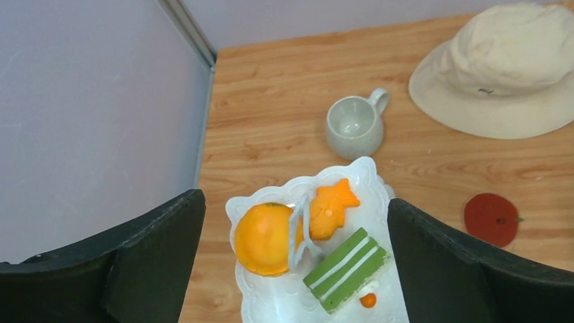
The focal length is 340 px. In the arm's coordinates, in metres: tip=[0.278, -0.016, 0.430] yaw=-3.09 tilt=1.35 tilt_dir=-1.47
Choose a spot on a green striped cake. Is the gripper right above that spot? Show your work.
Green striped cake: at (346, 268)
Spot straight below the gripper: (331, 259)
Error right in the image ≈ 0.011 m
Error up in the image ≈ -0.007 m
Image right, in the arm's axes = (cos(yaw), sin(yaw)) = (cos(-3.09), sin(-3.09)) = (-0.999, -0.052)
Image up, in the arm's axes = (-sin(yaw), cos(yaw)) = (0.052, -0.999)
Move = error right × image right + error up × image up = 0.011 × (-0.999, -0.052) + (-0.007) × (0.052, -0.999) = (-0.011, 0.006) m
Target = tip + move = (0.278, -0.016) + (-0.011, 0.006) = (0.267, -0.010) m
Distance to move = √((-0.011)² + 0.006²) = 0.013 m
Lined up (within 0.02 m)? 0.013 < 0.02, so yes
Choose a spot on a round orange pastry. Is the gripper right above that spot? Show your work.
Round orange pastry: at (264, 239)
Spot straight below the gripper: (331, 259)
Error right in the image ≈ -0.054 m
Error up in the image ≈ 0.018 m
Image right, in the arm's axes = (cos(yaw), sin(yaw)) = (cos(-3.09), sin(-3.09)) = (-0.999, -0.052)
Image up, in the arm's axes = (-sin(yaw), cos(yaw)) = (0.052, -0.999)
Move = error right × image right + error up × image up = -0.054 × (-0.999, -0.052) + 0.018 × (0.052, -0.999) = (0.055, -0.015) m
Target = tip + move = (0.278, -0.016) + (0.055, -0.015) = (0.333, -0.031) m
Distance to move = √(0.055² + (-0.015)²) = 0.057 m
Lined up (within 0.02 m)? 0.057 ≥ 0.02, so no
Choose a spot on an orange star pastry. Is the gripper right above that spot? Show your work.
Orange star pastry: at (329, 207)
Spot straight below the gripper: (331, 259)
Error right in the image ≈ -0.003 m
Error up in the image ≈ 0.047 m
Image right, in the arm's axes = (cos(yaw), sin(yaw)) = (cos(-3.09), sin(-3.09)) = (-0.999, -0.052)
Image up, in the arm's axes = (-sin(yaw), cos(yaw)) = (0.052, -0.999)
Move = error right × image right + error up × image up = -0.003 × (-0.999, -0.052) + 0.047 × (0.052, -0.999) = (0.005, -0.047) m
Target = tip + move = (0.278, -0.016) + (0.005, -0.047) = (0.283, -0.063) m
Distance to move = √(0.005² + (-0.047)²) = 0.047 m
Lined up (within 0.02 m)? 0.047 ≥ 0.02, so no
